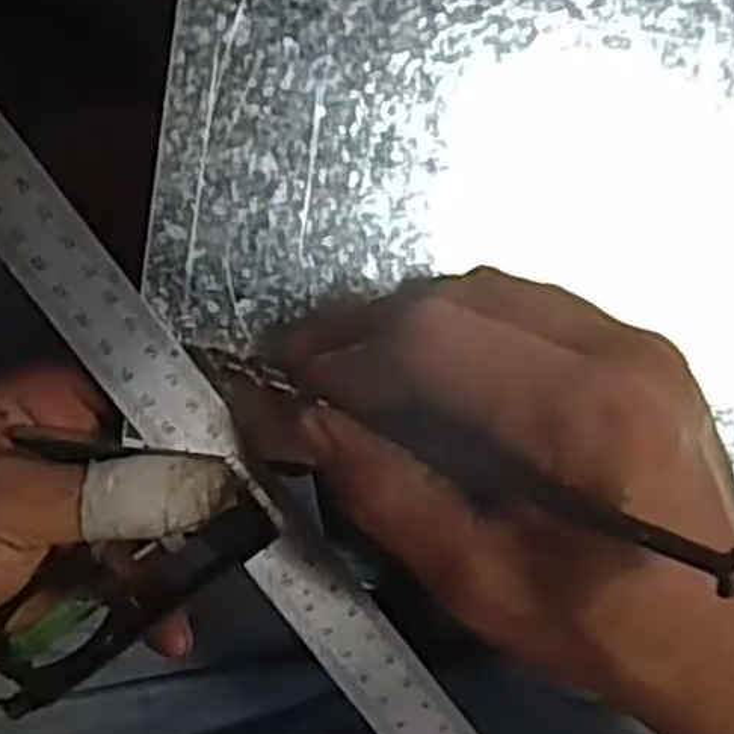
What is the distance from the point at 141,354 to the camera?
1.012 feet

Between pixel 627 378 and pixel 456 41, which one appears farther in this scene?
pixel 456 41

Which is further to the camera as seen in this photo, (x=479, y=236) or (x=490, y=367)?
(x=479, y=236)

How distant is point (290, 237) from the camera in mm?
316

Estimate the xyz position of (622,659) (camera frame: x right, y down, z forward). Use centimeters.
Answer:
(5.9, 6.8, 25.2)

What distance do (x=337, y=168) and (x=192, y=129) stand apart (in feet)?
0.142

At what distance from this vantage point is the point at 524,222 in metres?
0.325

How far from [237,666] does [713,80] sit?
0.288 meters

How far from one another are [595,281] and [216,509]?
0.132 metres

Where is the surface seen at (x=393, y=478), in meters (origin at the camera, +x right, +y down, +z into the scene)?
(0.006, 0.027, 0.261)

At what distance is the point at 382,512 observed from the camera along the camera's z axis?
260 mm

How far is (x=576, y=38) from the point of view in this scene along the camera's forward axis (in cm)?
32.5

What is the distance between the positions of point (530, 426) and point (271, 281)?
0.351 feet

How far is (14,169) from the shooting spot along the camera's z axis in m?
0.296

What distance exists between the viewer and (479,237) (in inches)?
12.72

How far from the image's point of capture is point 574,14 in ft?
1.064

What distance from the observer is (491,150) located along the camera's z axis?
0.322 meters

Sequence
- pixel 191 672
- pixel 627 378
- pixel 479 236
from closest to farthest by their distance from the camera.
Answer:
pixel 627 378 < pixel 479 236 < pixel 191 672

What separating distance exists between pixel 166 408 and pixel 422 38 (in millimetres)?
130

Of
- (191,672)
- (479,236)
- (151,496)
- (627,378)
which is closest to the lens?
(627,378)

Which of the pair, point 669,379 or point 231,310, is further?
point 231,310

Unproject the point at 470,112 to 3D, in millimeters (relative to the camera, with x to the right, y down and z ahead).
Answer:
(29, -74, 320)

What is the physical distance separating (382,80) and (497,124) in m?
0.036
